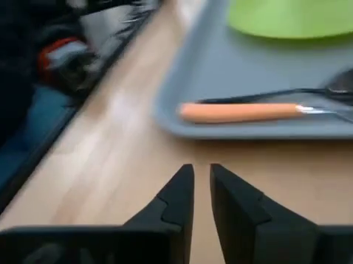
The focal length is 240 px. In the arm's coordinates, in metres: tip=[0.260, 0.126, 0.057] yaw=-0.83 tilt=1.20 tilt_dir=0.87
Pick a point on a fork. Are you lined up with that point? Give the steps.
Fork: pixel (264, 111)
Spot straight below the gripper: (232, 236)
Offset right in the picture ~ 0.045 m
Offset up in the picture ~ 0.096 m
Picture right, in the arm's axes = (cos(yaw), sin(yaw)) = (cos(-0.83), sin(-0.83)) = (0.675, -0.738)
Picture up, in the arm's axes = (-sin(yaw), cos(yaw)) = (0.738, 0.675)
Move = offset right * picture right + offset up * picture up = 0.045 * (0.675, -0.738) + 0.096 * (0.738, 0.675) = (0.101, 0.032) m
Goal = tip + move = (0.260, 0.126) + (0.101, 0.032) = (0.361, 0.158) m
Distance to move = sqrt(0.101**2 + 0.032**2) = 0.106 m
Lined up (within 0.02 m)? 0.106 >= 0.02, so no
